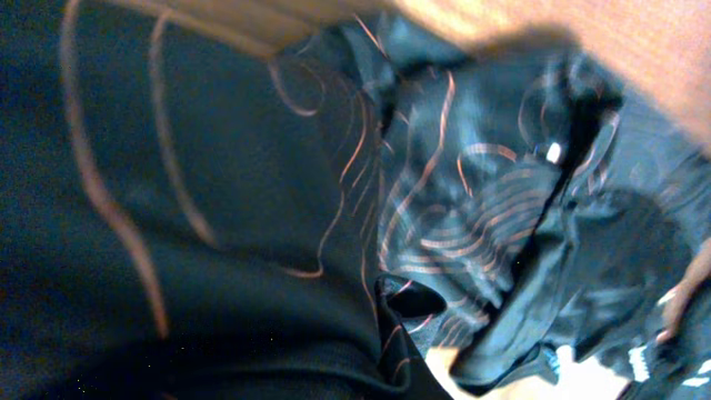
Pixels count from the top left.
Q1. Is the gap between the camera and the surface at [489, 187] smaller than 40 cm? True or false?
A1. true

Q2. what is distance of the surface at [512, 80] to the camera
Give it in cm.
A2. around 20.5 cm

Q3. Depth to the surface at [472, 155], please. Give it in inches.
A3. around 8.2 in

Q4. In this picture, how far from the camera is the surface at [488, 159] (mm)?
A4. around 215 mm

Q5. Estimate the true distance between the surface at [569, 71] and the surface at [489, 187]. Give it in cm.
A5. around 8.5 cm

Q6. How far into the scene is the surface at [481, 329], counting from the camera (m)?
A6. around 0.265 m

